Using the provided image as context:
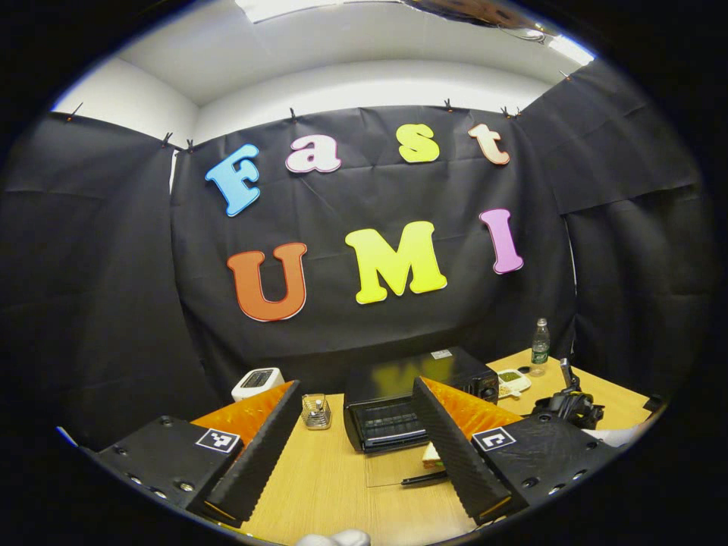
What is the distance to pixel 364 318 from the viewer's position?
834 mm

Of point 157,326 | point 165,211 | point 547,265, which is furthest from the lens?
point 547,265

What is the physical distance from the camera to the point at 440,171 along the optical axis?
2.969 ft

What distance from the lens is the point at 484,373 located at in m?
0.43

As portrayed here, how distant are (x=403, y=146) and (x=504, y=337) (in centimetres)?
103.0

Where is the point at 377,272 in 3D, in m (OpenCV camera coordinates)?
(0.047, -0.002, 0.858)

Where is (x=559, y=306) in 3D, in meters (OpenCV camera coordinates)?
(0.966, 0.180, 0.895)

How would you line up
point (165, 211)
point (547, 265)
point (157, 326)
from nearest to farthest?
point (157, 326), point (165, 211), point (547, 265)

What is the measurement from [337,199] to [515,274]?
31.92 inches

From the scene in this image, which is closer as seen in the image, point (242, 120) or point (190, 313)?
point (190, 313)

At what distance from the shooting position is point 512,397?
52.6 centimetres

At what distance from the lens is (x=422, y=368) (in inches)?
21.44

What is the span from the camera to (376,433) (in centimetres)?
46.6

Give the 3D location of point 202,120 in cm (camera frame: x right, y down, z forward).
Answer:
(-113.0, -124.4, 108.5)

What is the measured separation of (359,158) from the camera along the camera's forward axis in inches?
35.14

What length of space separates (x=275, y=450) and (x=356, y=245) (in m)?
0.81

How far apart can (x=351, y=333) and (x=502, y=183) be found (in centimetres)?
98.8

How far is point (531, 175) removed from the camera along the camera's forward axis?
3.012ft

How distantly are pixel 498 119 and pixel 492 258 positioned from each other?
962 mm

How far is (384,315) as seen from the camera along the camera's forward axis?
2.750 feet

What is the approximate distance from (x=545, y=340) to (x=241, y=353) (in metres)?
1.06

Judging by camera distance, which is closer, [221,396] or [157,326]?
[157,326]
